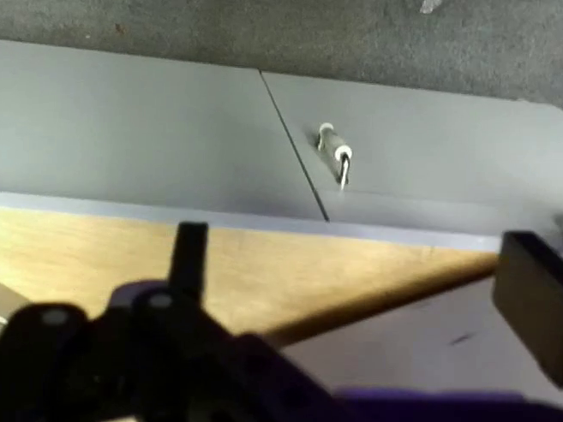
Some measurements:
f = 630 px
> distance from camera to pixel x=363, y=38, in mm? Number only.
1456
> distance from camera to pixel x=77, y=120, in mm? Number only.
757
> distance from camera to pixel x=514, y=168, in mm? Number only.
864
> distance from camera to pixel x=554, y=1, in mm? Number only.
1490
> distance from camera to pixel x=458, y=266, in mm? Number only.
572
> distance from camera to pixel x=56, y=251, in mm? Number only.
499
